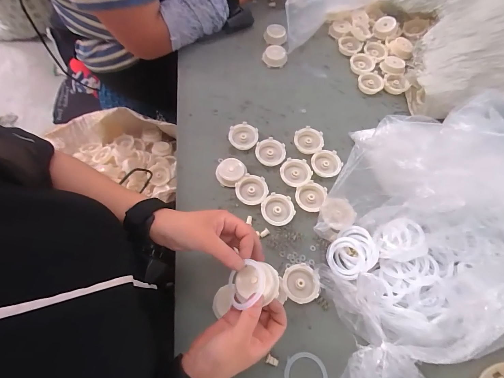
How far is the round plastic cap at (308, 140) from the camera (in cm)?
51.9
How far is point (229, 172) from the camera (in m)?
0.473
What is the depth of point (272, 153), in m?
0.496
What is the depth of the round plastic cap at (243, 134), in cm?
51.5
